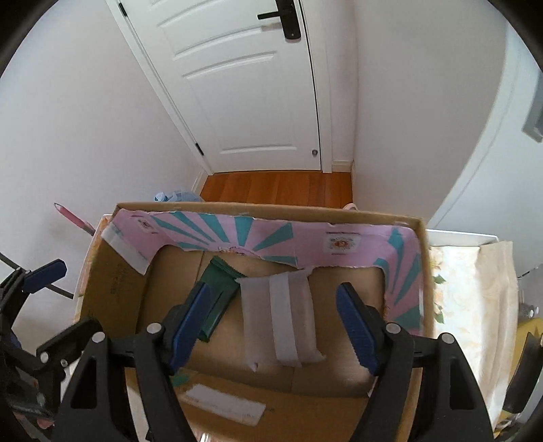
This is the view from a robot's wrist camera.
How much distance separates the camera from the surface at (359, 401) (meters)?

0.128 m.

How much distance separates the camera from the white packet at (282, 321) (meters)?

0.169 m.

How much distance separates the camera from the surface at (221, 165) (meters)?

1.330 m.

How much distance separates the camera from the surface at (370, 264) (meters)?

0.190 m.

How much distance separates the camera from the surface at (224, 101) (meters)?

0.875 m.

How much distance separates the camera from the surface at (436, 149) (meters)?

0.178 m.

